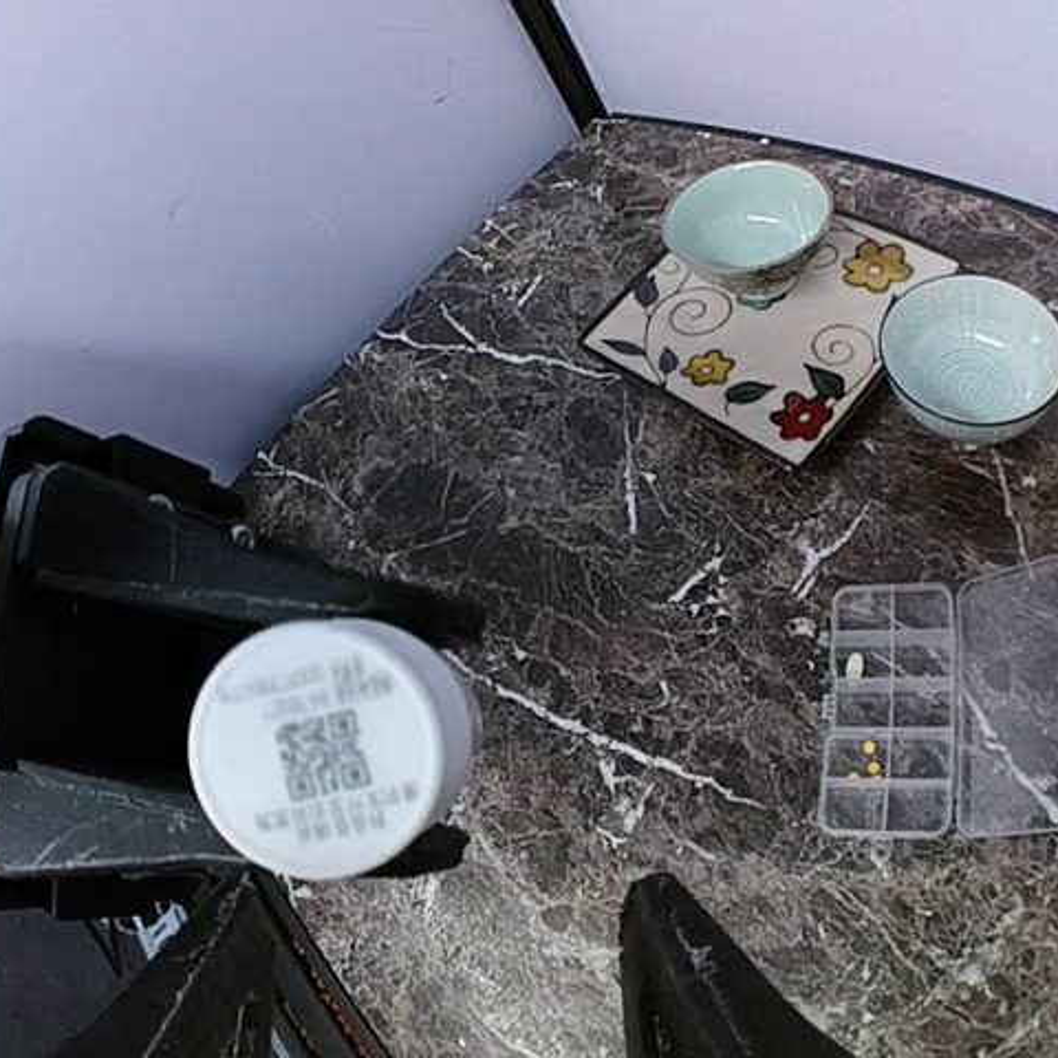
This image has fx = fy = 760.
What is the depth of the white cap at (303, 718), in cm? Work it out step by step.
Physical size ≈ 2.5 cm
Opposite edges: (234, 649), (418, 833)
Apparent size = √((418 − 234)² + (833 − 649)²) = 260 px
Depth = focal length × physical size / apparent size = 760 × 2.5 / 260 = 7.3 cm
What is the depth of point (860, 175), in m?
0.504
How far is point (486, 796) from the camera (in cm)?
41.4
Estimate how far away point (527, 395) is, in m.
0.561
